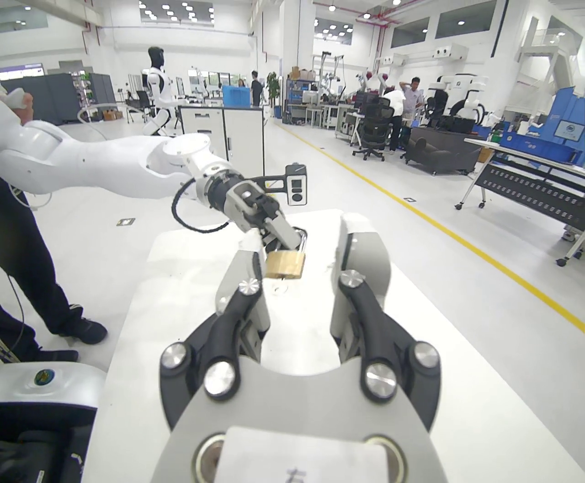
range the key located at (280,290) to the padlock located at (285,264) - 0.26 metres
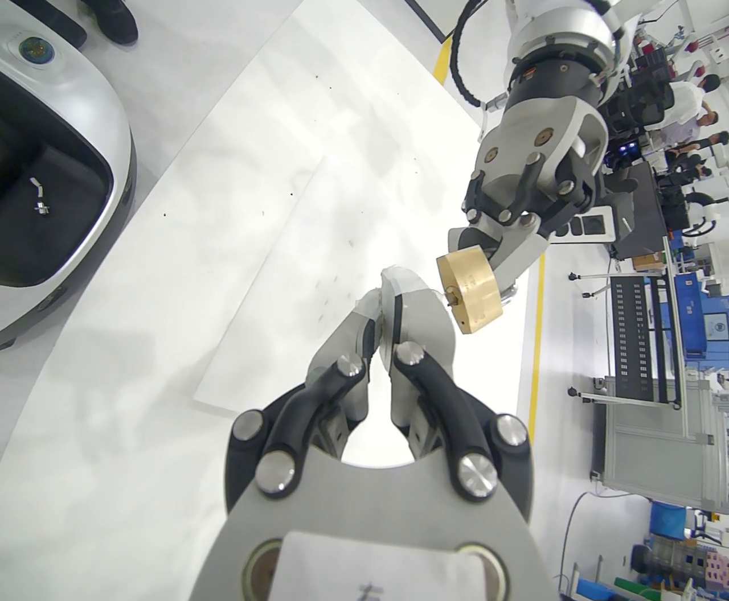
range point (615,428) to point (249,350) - 3.15 metres
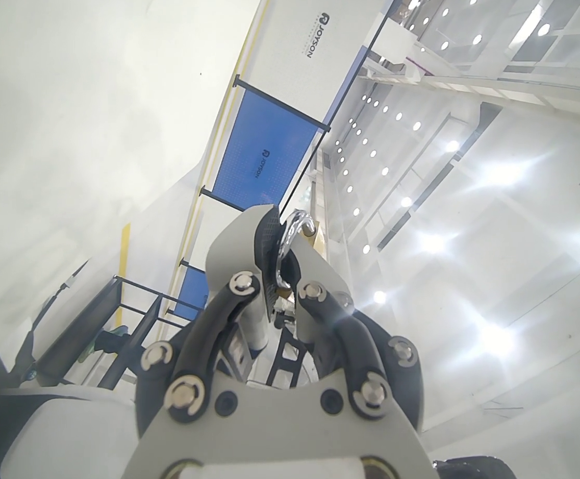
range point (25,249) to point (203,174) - 3.47 metres
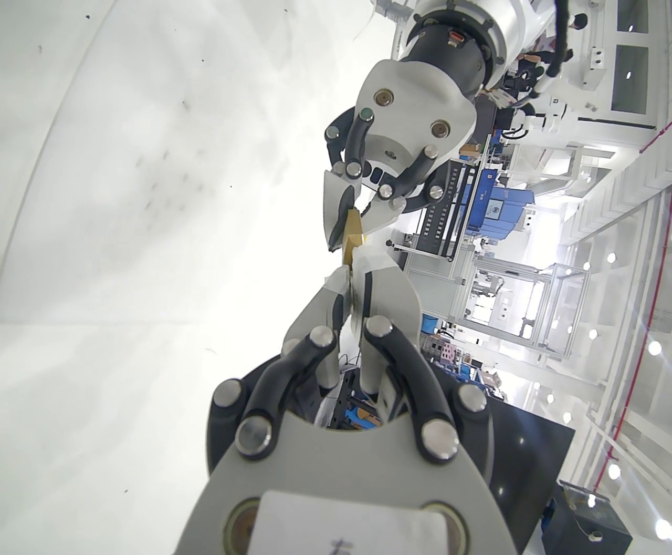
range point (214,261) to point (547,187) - 8.78 metres
